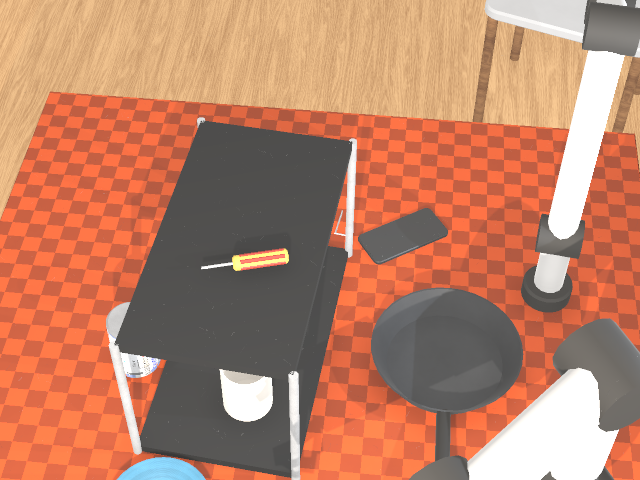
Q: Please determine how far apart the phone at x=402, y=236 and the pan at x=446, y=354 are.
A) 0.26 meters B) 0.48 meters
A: A
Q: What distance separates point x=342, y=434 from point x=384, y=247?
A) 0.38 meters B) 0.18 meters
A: A
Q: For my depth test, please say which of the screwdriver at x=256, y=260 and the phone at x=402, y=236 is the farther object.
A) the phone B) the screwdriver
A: A
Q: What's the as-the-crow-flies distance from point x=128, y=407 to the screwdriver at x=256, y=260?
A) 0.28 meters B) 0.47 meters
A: A
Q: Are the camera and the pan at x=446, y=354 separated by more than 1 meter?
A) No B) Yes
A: B
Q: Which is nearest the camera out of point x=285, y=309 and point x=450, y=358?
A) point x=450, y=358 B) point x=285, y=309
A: B
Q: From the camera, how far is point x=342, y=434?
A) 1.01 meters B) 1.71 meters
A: B
